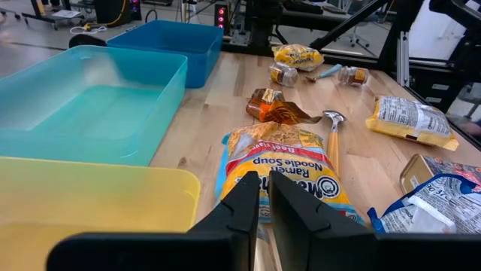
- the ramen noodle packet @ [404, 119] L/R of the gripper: right
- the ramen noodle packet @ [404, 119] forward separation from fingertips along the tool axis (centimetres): 26.4
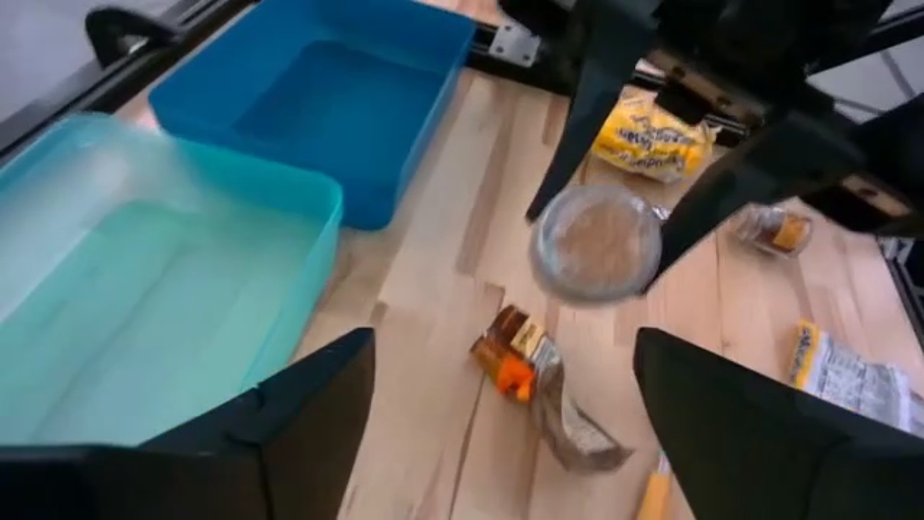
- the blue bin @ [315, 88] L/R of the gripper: left
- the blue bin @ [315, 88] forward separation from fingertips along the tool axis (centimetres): 39.8
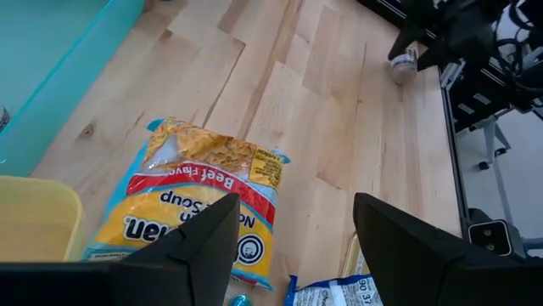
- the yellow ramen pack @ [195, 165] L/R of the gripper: left
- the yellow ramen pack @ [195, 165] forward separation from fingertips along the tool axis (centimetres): 8.9
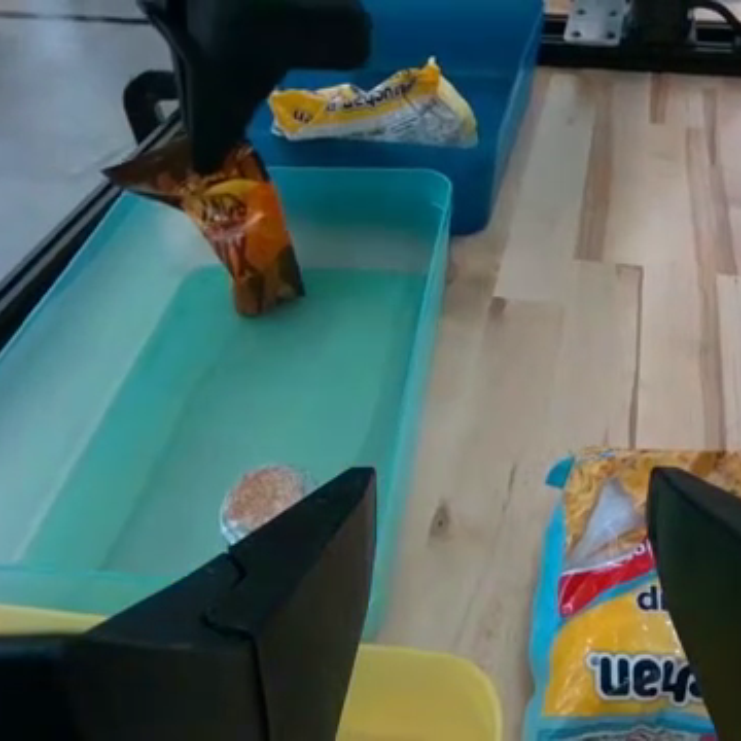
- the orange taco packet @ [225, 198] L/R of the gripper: left
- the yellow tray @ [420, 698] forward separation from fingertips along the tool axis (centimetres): 7.5
